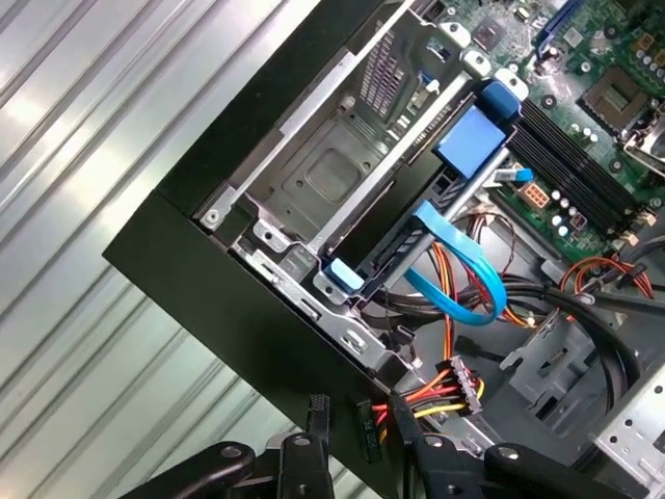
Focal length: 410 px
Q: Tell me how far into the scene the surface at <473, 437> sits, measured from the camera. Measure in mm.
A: 175
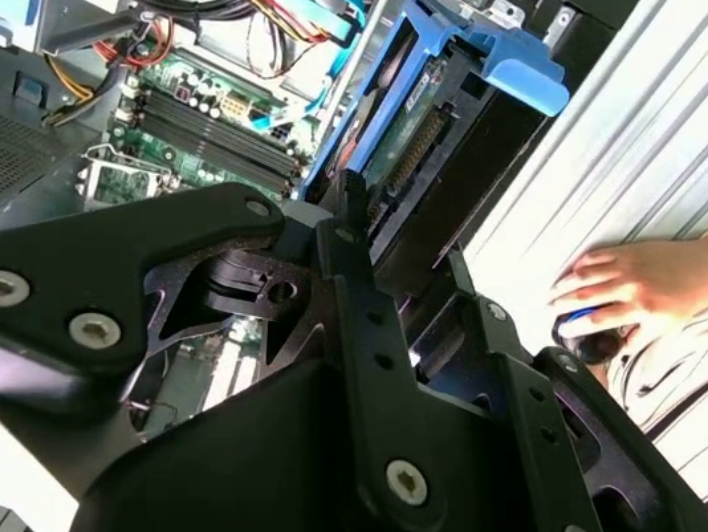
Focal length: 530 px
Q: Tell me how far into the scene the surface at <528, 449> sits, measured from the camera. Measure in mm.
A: 81
